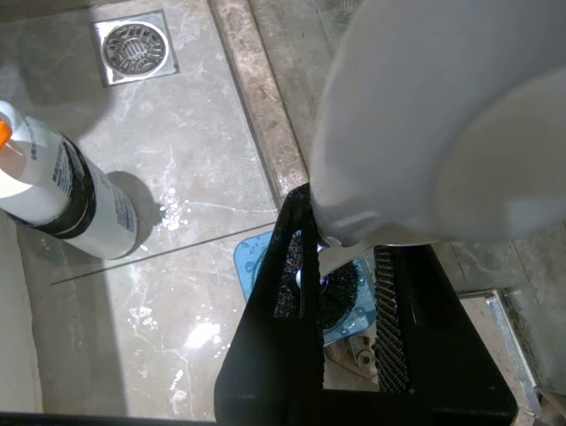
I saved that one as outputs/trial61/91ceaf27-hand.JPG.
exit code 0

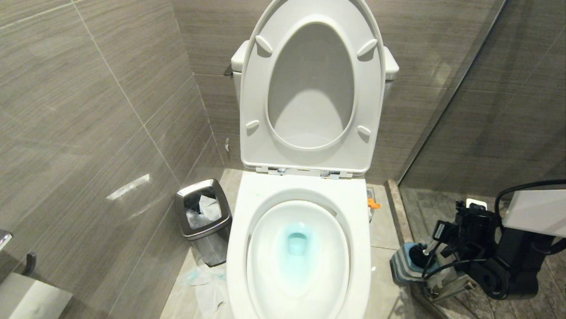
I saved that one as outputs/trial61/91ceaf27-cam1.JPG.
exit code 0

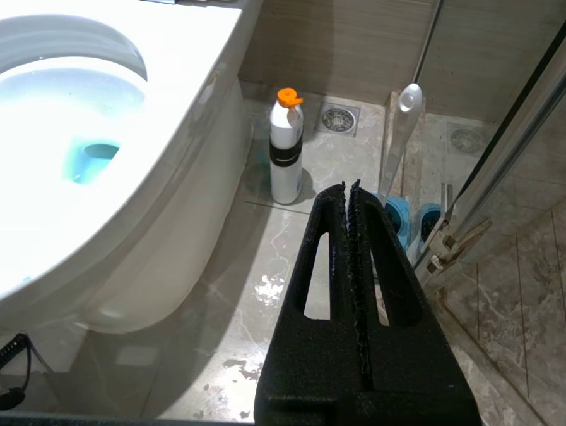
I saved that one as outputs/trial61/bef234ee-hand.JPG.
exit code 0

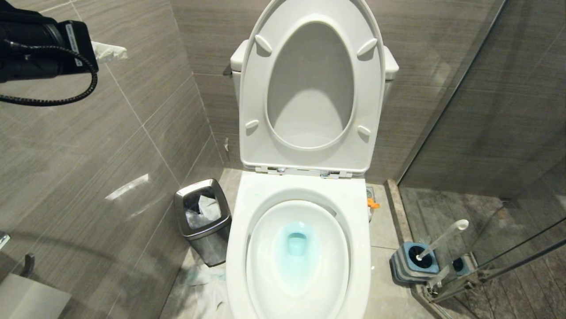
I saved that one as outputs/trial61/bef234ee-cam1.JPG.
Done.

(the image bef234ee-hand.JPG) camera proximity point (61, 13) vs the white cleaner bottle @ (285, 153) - Point (61, 13).
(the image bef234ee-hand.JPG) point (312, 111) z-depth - 102.0 centimetres.
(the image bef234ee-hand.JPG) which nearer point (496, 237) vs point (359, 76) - Point (496, 237).
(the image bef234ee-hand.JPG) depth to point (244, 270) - 79.2 centimetres.
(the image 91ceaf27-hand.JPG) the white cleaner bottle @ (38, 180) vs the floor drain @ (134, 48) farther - The floor drain.
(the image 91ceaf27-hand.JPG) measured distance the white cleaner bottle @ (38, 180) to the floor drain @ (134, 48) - 34.8 centimetres.
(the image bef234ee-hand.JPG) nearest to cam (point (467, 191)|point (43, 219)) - Point (467, 191).
